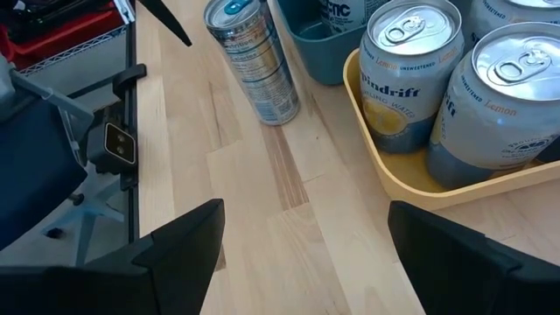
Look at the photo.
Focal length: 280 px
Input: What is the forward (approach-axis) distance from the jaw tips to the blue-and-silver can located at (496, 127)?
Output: 0.053 meters
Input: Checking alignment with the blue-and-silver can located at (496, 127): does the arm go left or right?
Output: right
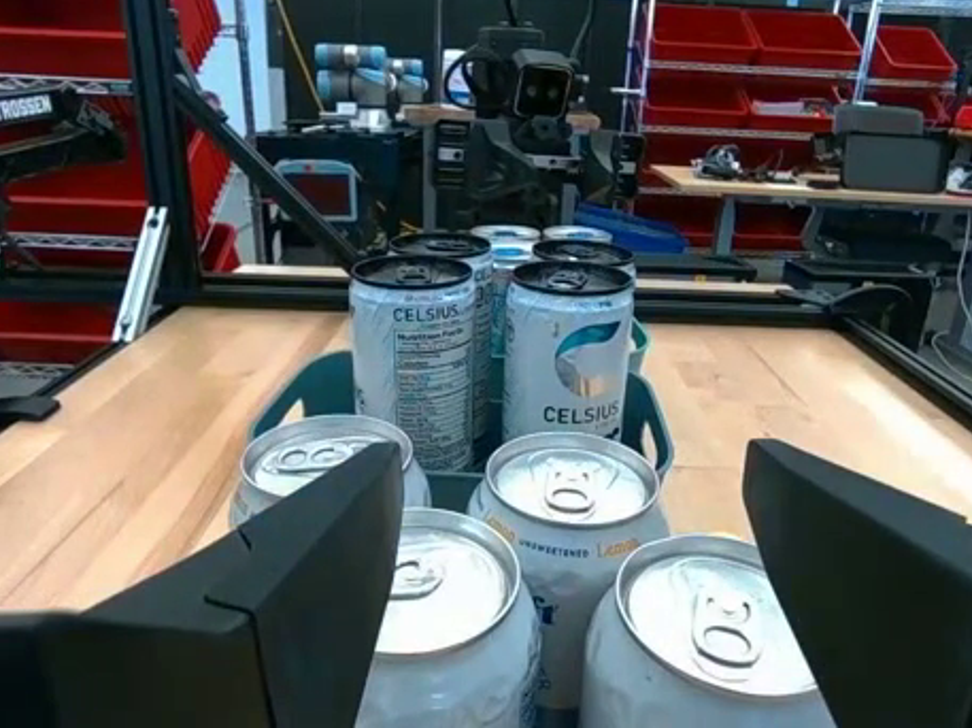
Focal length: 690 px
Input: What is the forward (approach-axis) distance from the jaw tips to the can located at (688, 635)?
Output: 0.028 meters
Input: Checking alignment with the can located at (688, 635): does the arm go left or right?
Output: right
